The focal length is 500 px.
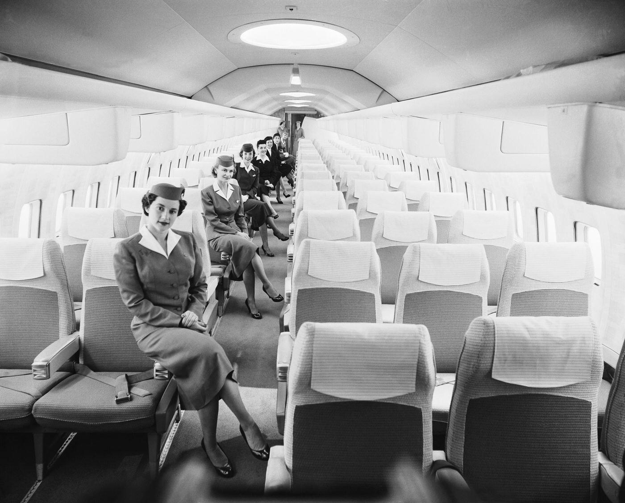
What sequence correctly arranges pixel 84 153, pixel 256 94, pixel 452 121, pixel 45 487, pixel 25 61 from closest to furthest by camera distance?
pixel 25 61
pixel 45 487
pixel 84 153
pixel 452 121
pixel 256 94

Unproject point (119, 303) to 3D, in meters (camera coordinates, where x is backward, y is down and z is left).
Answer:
(-3.40, 0.35, 1.31)

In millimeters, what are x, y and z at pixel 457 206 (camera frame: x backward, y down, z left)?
(-6207, -559, -1802)

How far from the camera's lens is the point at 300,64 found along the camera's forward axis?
6520 mm

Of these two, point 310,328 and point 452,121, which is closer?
point 310,328

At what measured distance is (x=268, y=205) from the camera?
891cm

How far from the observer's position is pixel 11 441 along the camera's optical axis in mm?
3396

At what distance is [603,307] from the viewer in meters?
4.28

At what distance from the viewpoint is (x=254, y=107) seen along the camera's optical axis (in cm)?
1290

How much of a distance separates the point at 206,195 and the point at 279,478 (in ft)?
14.0

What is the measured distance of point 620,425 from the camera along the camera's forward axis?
217 centimetres

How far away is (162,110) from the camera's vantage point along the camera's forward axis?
5.66 metres

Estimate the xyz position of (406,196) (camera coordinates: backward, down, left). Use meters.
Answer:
(-7.61, -0.83, -1.43)

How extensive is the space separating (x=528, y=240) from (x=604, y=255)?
1.95 m

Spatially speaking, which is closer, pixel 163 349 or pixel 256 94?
pixel 163 349

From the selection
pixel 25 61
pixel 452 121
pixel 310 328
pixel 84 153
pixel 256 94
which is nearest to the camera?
pixel 310 328

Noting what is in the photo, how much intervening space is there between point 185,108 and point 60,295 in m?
2.57

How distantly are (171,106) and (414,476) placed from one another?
444cm

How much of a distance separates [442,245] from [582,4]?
176 centimetres

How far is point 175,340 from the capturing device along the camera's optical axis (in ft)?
9.96

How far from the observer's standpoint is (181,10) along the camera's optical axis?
2.94 m

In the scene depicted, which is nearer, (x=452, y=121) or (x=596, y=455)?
(x=596, y=455)

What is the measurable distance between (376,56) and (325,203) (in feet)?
5.64
